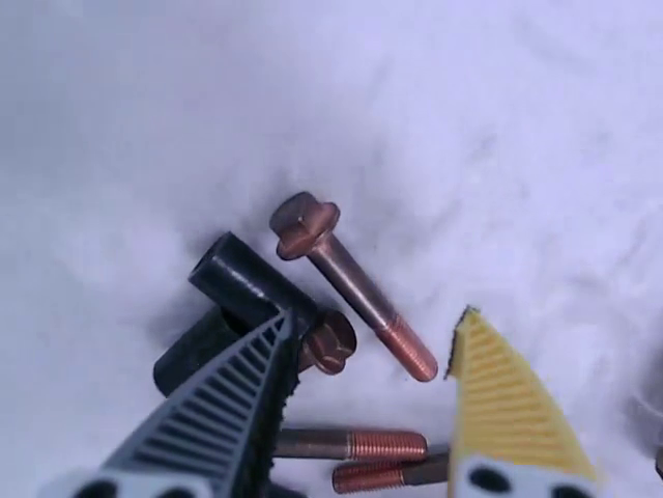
Input: Distance of the bolts at pixel (352, 284) from the lens?
A) 20.7 cm B) 13.7 cm
Output: B
Input: How far off is the spot at pixel (265, 29) from whoever took this picture?
A) 43.3 cm B) 22.5 cm C) 11.7 cm
Output: C
Input: What distance is the spot at pixel (622, 123) from the camera at?
A) 12.7 cm B) 5.8 cm
Output: A
